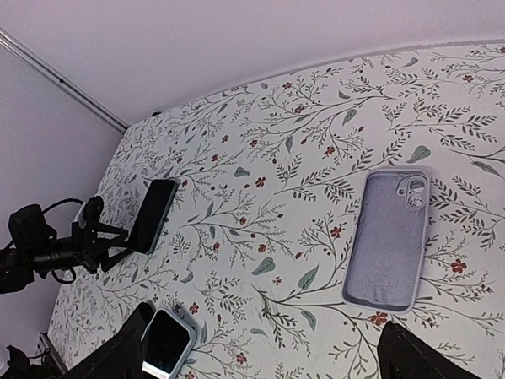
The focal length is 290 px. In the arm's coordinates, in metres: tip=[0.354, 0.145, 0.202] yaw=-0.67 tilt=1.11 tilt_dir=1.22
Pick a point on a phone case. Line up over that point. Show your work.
Phone case: at (388, 249)
Where the gripper would land: (370, 350)
Error right in the image ≈ 0.034 m
Error up in the image ≈ 0.094 m
Image right, in the arm's axes = (cos(yaw), sin(yaw)) = (cos(-0.67), sin(-0.67)) = (0.784, -0.621)
Image up, in the arm's axes = (-sin(yaw), cos(yaw)) = (0.621, 0.784)
Move = error right · image right + error up · image up = 0.034 · (0.784, -0.621) + 0.094 · (0.621, 0.784) = (0.085, 0.053) m
Goal = tip + move = (0.354, 0.145) + (0.085, 0.053) = (0.439, 0.198) m
Distance to move = √(0.085² + 0.053²) = 0.100 m
Lined up before moving (within 0.02 m)? 0.100 ≥ 0.02, so no
